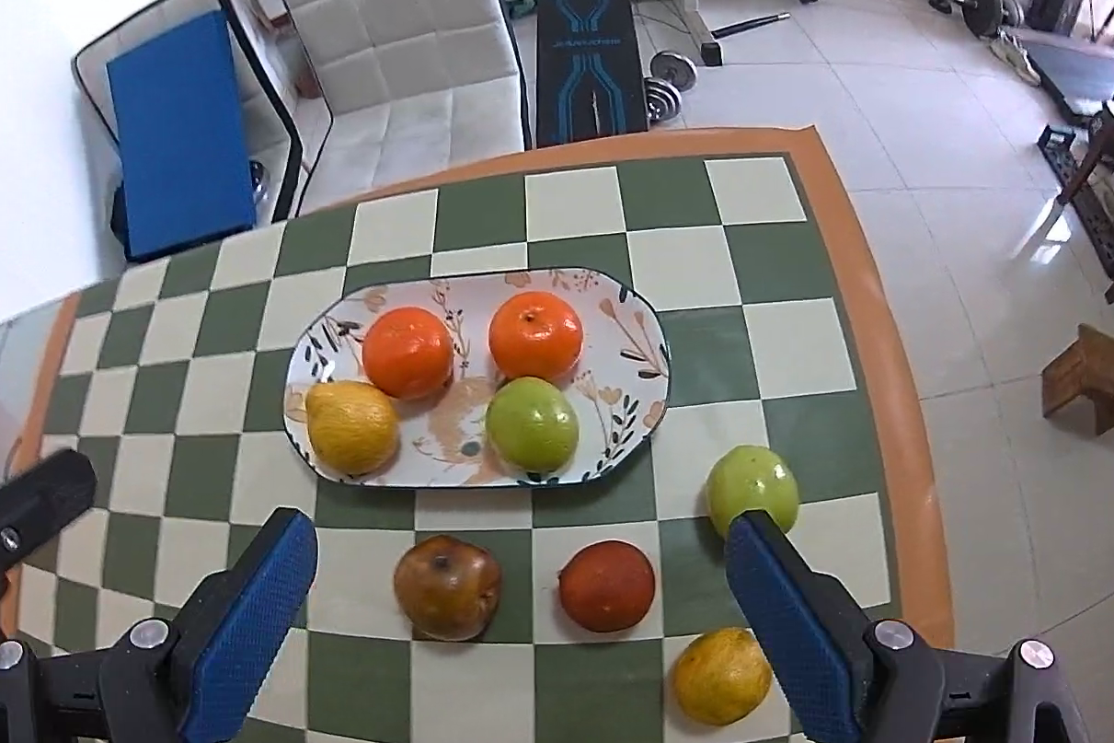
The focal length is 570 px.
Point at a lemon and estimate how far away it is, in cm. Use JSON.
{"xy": [350, 428], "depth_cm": 33.8}
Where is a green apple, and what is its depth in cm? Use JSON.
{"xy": [533, 422], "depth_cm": 32.9}
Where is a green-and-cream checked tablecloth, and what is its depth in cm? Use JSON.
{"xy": [487, 730], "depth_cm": 30.2}
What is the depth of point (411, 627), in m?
0.340
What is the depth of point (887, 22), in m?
1.590
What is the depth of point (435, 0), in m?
0.876
